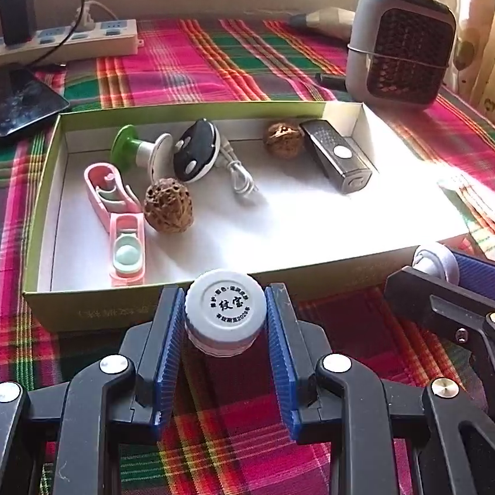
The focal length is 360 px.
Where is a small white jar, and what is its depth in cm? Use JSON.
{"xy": [224, 320], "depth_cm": 10.8}
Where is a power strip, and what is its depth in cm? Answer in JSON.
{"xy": [43, 45], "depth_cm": 35.8}
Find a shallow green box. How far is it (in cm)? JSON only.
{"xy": [341, 268], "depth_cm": 16.4}
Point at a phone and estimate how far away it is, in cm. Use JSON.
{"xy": [16, 101], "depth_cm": 28.9}
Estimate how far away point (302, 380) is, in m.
0.074
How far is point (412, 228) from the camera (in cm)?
22.9
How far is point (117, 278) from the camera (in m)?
0.159
